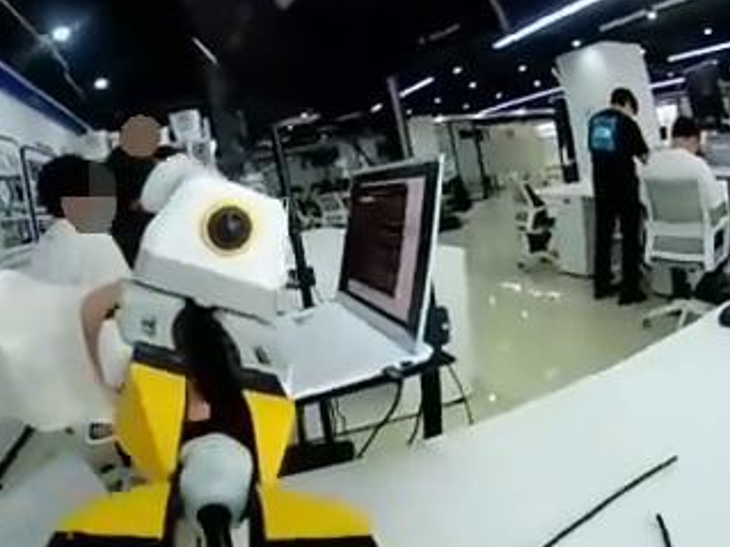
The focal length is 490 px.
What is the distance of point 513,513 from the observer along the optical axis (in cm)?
48.4

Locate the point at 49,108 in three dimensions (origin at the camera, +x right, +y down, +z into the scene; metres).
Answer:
(-2.467, -1.384, 3.109)

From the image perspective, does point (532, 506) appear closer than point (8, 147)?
Yes

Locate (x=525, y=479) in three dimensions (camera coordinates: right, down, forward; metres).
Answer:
(0.215, 0.248, 0.542)

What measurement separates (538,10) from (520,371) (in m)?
3.796

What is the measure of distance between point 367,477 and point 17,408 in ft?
1.478

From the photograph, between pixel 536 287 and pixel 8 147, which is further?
pixel 536 287

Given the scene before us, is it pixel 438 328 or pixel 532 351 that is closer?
pixel 438 328

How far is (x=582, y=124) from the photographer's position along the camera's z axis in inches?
218.78

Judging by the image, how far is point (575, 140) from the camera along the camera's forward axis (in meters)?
5.655

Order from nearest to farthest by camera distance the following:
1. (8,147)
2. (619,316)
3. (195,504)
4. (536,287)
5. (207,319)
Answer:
(195,504)
(207,319)
(8,147)
(619,316)
(536,287)

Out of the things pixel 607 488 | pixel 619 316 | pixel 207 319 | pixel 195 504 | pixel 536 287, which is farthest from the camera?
pixel 536 287

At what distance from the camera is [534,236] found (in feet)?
14.707

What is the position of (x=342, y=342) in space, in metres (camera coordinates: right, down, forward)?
(-0.032, 0.099, 0.694)

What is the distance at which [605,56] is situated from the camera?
5.197m

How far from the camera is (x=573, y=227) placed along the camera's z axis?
393.0cm

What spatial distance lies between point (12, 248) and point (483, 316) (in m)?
3.245

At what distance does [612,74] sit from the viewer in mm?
5196

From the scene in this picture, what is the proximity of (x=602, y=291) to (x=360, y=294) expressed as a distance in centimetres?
330.1

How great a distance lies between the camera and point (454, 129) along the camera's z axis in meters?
5.573

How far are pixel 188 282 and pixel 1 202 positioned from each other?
2815 mm

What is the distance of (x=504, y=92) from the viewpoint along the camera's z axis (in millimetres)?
5555

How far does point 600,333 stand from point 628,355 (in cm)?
41.4
